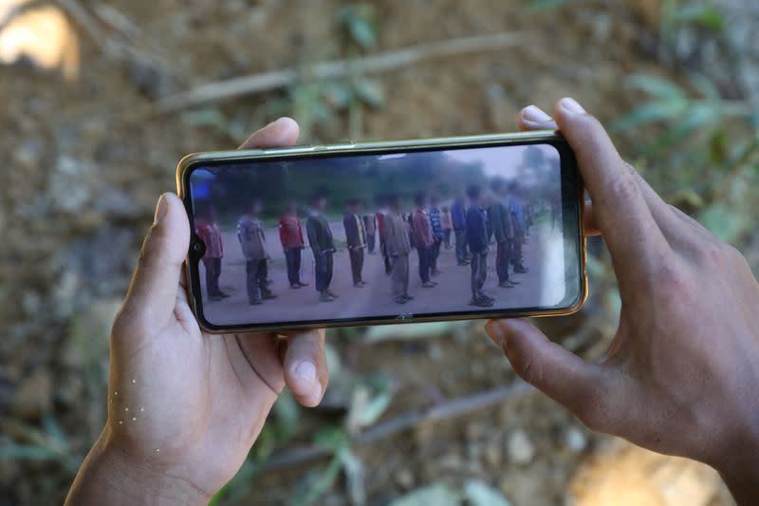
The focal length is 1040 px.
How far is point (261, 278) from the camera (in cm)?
45.3
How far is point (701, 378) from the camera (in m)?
0.40
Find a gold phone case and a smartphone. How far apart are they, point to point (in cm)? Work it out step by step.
Gold phone case: pixel (373, 150), depth ~ 44.4 cm
Smartphone: pixel (384, 232), depth ~ 44.8 cm
Difference across the image ~ 3.5 cm
Depth difference = 44.8 - 44.4 = 0.4 cm
Total distance = sqrt(difference across the image**2 + depth difference**2) = sqrt(3.5**2 + 0.4**2) = 3.5 cm
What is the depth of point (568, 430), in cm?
59.2
